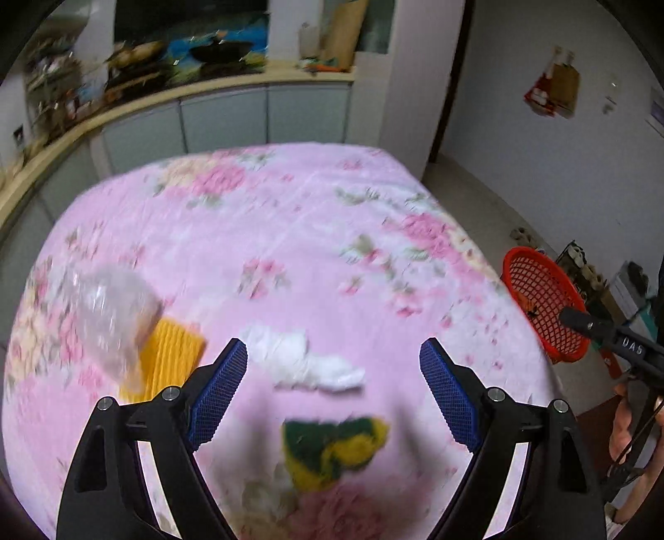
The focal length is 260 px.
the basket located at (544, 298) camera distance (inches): 13.9
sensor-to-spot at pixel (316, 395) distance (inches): 6.6
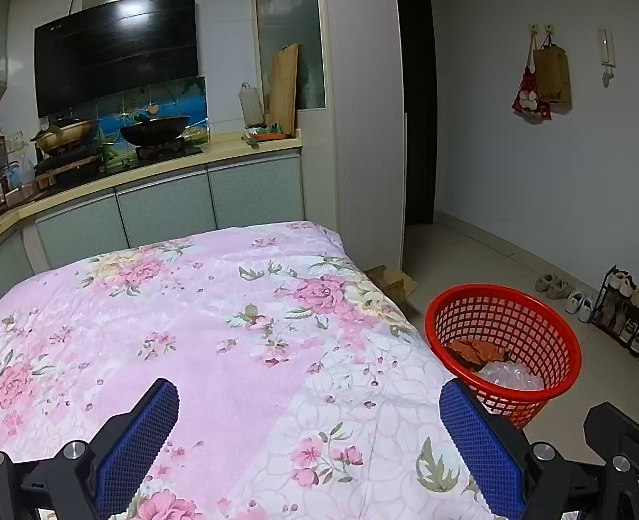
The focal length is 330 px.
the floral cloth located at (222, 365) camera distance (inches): 11.3
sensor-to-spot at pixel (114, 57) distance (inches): 43.6
